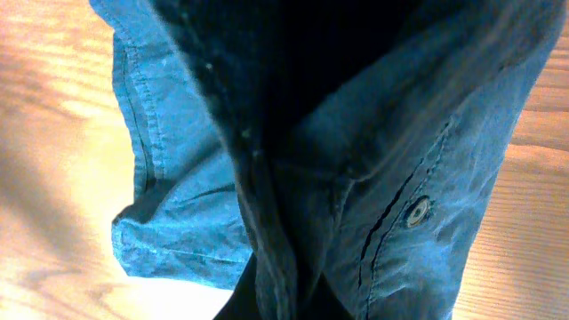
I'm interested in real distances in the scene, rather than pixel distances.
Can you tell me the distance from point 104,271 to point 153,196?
0.460 ft

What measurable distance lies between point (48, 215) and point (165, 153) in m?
0.182

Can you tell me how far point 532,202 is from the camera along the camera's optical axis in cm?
22.7

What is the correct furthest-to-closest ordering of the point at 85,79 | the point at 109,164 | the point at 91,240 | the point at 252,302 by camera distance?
the point at 91,240 > the point at 109,164 > the point at 85,79 > the point at 252,302

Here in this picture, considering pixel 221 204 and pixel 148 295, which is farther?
pixel 148 295

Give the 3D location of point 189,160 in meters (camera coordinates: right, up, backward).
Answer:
(-0.085, -0.002, -0.265)

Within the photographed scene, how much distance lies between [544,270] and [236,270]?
27.0 centimetres

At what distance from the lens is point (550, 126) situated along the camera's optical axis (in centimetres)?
21.0

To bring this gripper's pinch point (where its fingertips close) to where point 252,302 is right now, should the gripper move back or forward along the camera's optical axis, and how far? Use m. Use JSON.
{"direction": "back", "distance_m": 0.033}

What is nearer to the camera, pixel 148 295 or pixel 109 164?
pixel 109 164

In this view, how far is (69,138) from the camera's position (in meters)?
0.290

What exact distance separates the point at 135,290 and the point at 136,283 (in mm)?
11

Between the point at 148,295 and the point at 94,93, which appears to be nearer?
the point at 94,93

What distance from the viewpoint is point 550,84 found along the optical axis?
20.2cm

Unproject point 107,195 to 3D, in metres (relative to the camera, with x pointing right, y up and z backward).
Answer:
(-0.184, -0.038, -0.302)

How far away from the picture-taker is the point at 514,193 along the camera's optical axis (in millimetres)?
227

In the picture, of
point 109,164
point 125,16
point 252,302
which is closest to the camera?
point 252,302

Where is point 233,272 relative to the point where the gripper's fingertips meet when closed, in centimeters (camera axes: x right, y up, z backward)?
(-4.7, -7.7, -18.7)

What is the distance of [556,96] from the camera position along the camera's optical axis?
0.669 feet

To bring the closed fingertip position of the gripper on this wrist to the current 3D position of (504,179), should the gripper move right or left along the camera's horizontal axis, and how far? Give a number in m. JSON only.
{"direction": "right", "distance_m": 0.176}

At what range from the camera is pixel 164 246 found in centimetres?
28.7

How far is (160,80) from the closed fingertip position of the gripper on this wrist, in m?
0.216

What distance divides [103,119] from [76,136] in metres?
0.039

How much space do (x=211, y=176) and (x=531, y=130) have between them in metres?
0.256

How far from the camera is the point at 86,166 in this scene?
0.296m

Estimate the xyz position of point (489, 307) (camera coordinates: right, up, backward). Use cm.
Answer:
(18.8, -13.5, -25.8)

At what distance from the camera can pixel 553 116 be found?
20.8 cm
